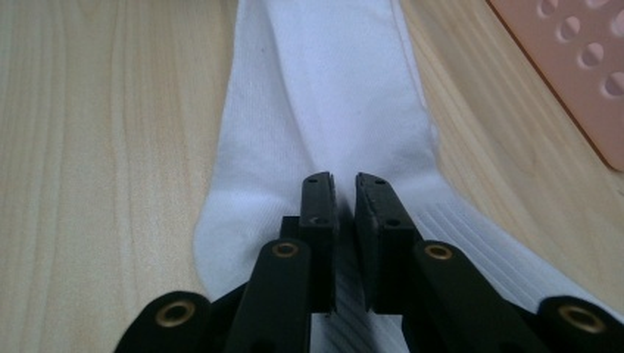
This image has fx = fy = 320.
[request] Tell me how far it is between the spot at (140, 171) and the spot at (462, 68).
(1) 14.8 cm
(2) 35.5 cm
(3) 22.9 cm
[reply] 1
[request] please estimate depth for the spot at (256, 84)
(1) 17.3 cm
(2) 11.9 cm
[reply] 2
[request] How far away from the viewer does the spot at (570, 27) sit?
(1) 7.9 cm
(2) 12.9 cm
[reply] 2
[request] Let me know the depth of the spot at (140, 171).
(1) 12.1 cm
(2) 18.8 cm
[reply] 1
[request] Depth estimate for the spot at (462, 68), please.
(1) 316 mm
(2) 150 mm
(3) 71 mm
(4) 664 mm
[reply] 2
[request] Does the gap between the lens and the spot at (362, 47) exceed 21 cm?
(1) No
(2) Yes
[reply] 1
